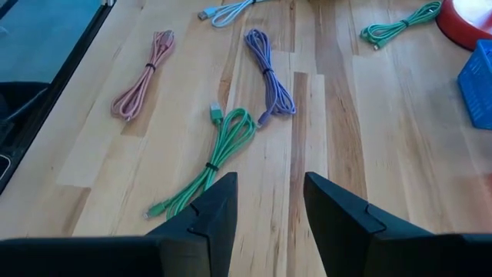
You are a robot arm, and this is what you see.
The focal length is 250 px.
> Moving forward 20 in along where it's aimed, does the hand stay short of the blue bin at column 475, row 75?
no
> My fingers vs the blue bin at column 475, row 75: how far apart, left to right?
right: 11.2 in
